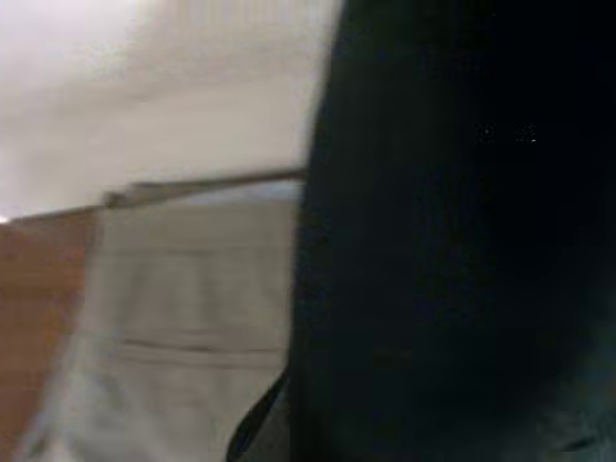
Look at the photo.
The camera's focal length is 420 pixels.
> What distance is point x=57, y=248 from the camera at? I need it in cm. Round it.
42 centimeters or so.
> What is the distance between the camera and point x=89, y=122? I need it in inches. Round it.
Depth: 12 inches.
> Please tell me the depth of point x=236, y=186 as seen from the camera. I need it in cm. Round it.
Point x=236, y=186 sits about 36 centimeters away.
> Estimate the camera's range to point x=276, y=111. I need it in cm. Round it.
Roughly 28 centimeters from the viewpoint.
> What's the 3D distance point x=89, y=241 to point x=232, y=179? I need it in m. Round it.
~0.16 meters
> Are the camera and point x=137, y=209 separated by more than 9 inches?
yes
